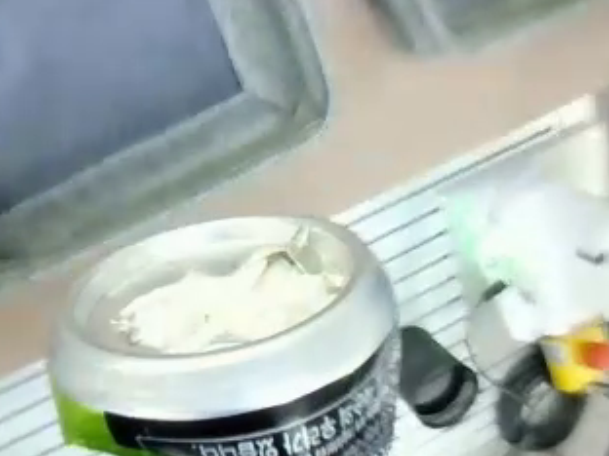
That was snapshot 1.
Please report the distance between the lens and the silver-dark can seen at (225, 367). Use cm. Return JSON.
{"result_cm": 9.4}
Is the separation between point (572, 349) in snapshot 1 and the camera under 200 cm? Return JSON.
{"result": true}
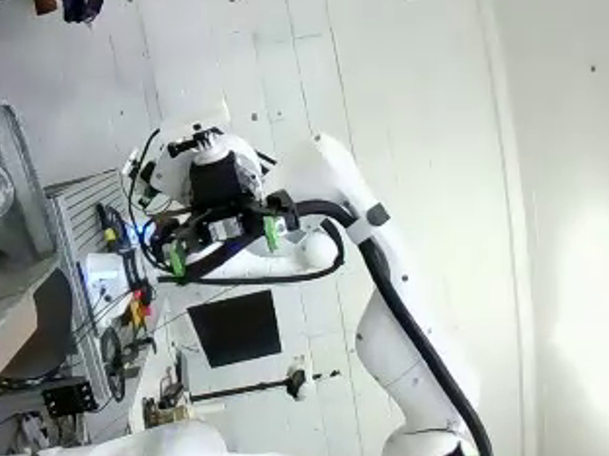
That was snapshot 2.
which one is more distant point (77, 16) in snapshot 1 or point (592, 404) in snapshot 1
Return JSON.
{"result": "point (592, 404) in snapshot 1"}
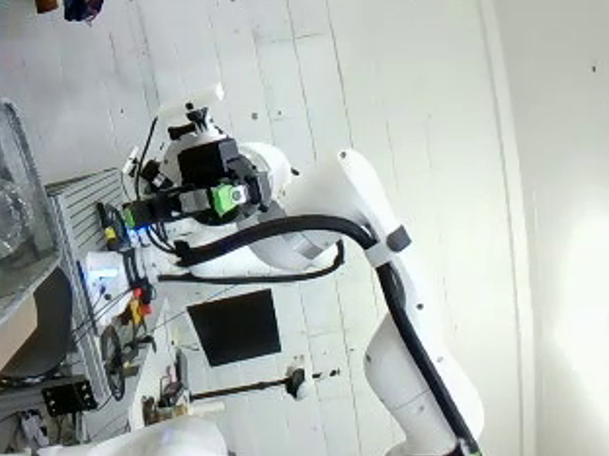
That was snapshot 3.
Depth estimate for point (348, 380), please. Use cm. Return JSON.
{"result_cm": 363.6}
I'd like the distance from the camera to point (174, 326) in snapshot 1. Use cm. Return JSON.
{"result_cm": 10.3}
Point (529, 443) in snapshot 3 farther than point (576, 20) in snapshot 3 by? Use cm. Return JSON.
{"result_cm": 114.4}
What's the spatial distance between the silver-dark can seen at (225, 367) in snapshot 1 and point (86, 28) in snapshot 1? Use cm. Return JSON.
{"result_cm": 42.0}
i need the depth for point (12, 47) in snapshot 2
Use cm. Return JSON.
{"result_cm": 332.4}
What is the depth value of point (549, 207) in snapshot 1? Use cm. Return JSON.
{"result_cm": 74.9}
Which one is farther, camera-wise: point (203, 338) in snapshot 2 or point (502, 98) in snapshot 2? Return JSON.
{"result": "point (502, 98) in snapshot 2"}
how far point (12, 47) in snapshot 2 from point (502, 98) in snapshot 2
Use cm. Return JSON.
{"result_cm": 246.8}
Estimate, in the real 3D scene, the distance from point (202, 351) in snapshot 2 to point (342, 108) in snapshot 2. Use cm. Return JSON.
{"result_cm": 134.0}
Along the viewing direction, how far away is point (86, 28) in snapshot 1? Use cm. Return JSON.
{"result_cm": 45.9}
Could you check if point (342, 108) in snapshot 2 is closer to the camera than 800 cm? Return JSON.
{"result": true}
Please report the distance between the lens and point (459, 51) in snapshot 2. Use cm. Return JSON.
{"result_cm": 339.9}
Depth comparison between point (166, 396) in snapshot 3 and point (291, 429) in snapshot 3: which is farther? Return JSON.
{"result": "point (291, 429) in snapshot 3"}
